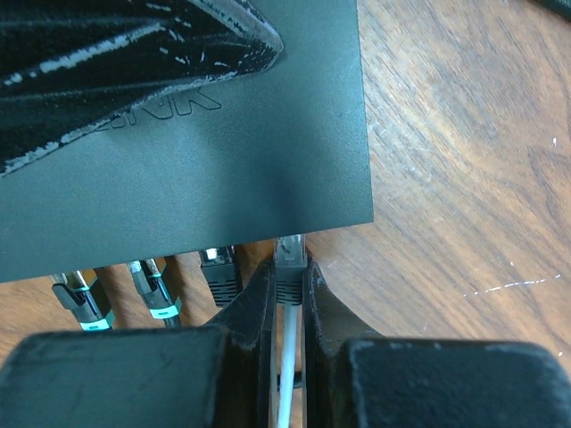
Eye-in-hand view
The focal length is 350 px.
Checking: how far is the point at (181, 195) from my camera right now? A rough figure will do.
The camera is 4 in from the point at (181, 195).

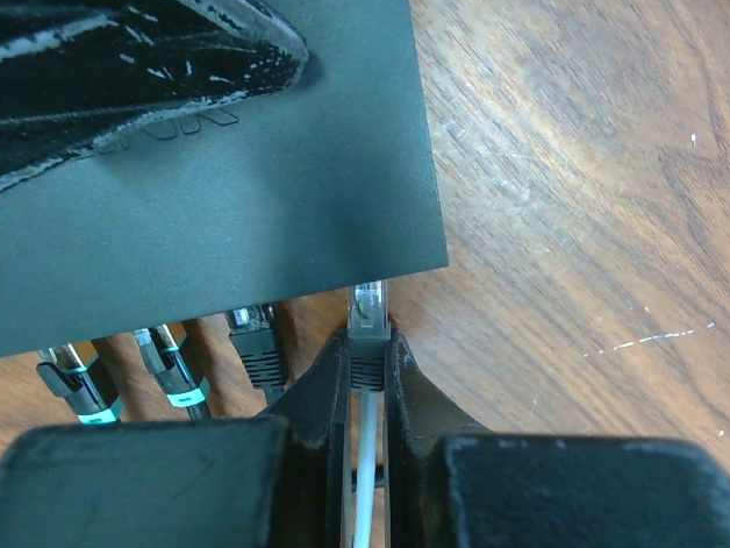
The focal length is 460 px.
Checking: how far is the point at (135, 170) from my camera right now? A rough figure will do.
The camera is 4 in from the point at (135, 170).

